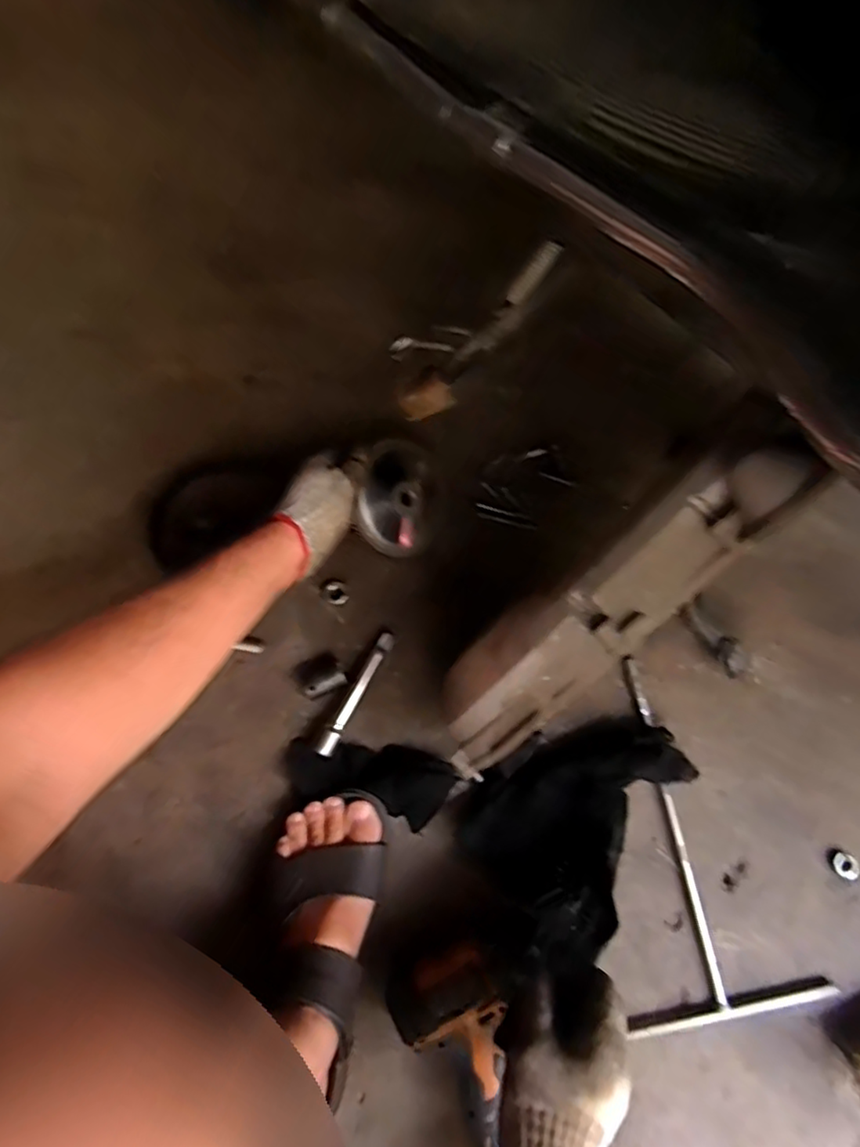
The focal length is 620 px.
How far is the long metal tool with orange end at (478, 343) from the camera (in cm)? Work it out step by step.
Endpoints: (560, 244), (405, 418)
Physical size: about 18.0 cm
Size in the image = sqrt((560 - 405)^2 + (418 - 244)^2) = 233 px
Distance from the camera = focal length * physical size / size in the image = 620 * 18.0 / 233 = 47.9 cm
